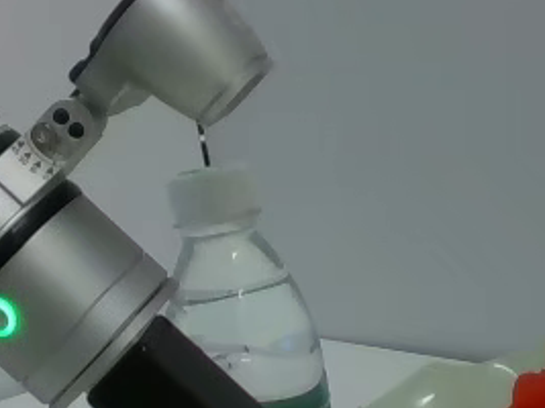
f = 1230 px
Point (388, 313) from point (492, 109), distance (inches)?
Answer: about 7.5 in
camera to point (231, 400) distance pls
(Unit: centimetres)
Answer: about 37.2 cm
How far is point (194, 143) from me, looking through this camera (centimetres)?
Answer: about 101.7 cm
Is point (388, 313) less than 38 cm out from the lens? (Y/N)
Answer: N
